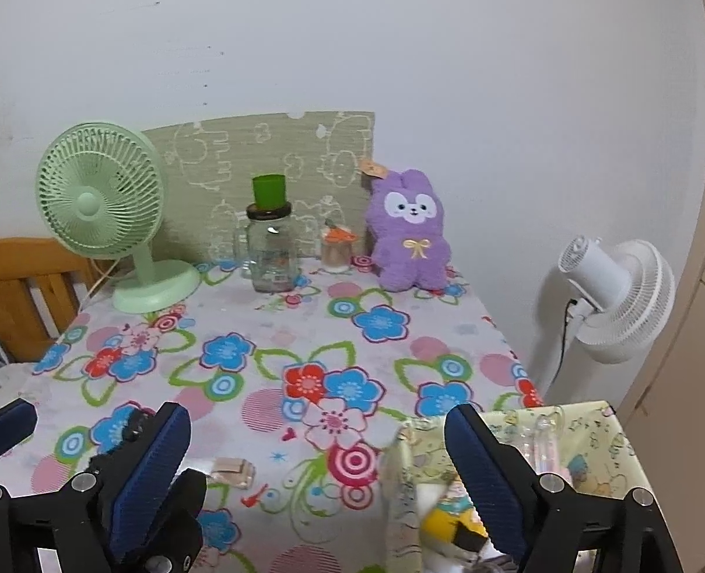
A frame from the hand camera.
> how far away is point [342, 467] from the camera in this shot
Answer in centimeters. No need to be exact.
30 cm.
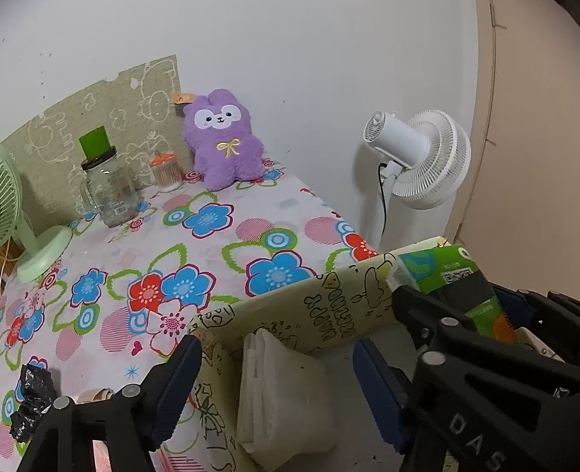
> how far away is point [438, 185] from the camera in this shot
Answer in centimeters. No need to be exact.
53 cm.
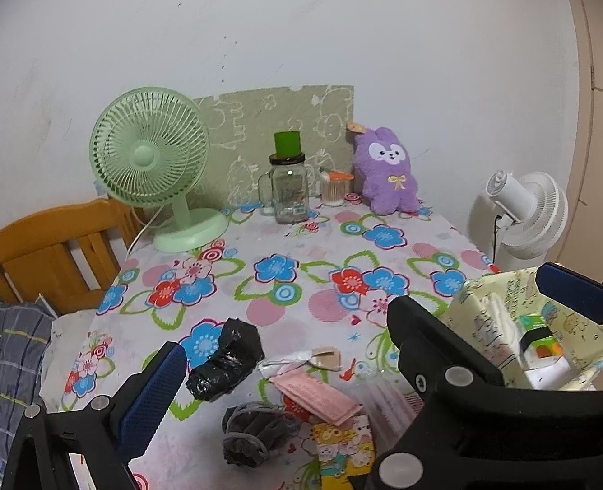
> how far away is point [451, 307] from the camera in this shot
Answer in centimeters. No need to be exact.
26 cm.
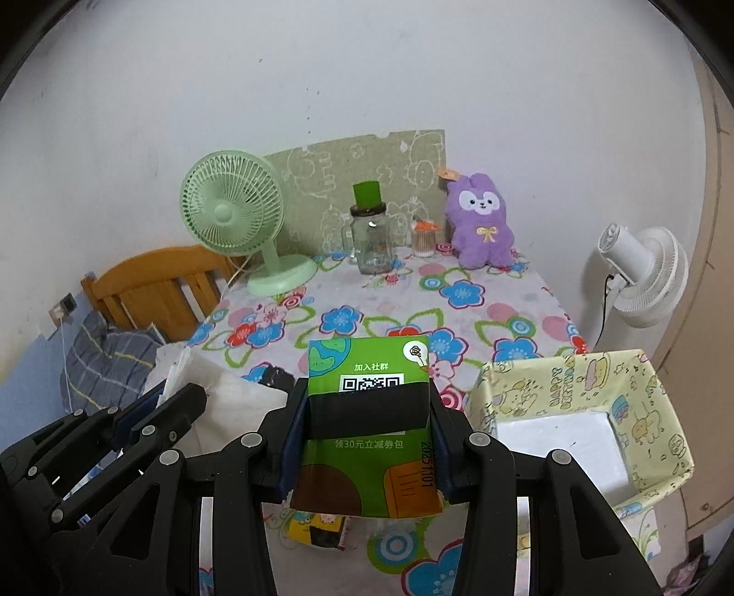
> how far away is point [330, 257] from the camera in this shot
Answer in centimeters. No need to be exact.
69 cm.
